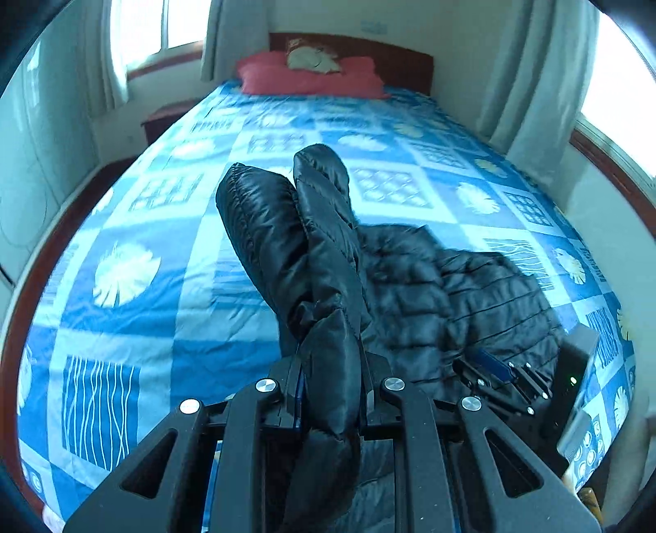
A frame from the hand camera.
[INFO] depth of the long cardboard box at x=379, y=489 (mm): Can't see any long cardboard box.
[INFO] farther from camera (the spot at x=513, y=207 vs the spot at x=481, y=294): spot at x=513, y=207
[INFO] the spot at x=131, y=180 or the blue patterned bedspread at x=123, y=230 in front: blue patterned bedspread at x=123, y=230
